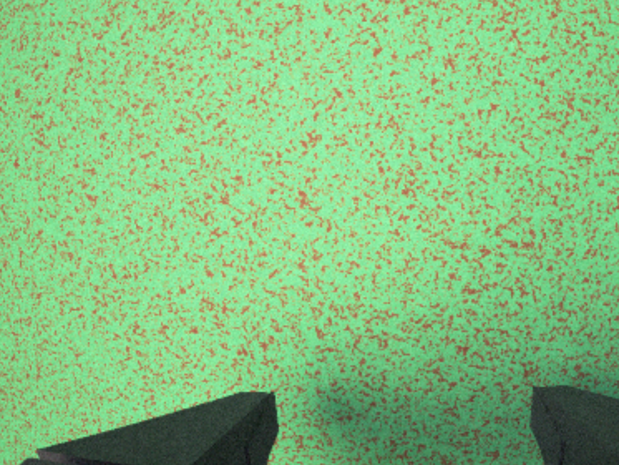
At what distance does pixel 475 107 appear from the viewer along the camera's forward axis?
0.134 m

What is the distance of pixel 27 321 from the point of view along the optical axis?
0.173 m

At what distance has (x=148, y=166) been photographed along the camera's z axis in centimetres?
15.3

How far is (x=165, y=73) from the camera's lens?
0.484 feet

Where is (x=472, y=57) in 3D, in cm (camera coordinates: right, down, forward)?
(4.2, -4.6, 13.2)

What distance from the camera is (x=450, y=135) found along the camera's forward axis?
137 mm

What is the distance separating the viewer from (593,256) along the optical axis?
13.6cm

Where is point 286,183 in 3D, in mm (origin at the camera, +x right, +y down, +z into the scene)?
(-6, -13, 147)

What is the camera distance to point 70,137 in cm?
15.6

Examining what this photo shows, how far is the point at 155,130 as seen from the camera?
0.151 m

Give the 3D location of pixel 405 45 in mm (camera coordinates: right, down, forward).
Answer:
(24, -49, 135)

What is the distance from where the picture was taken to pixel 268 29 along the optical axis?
0.140 meters
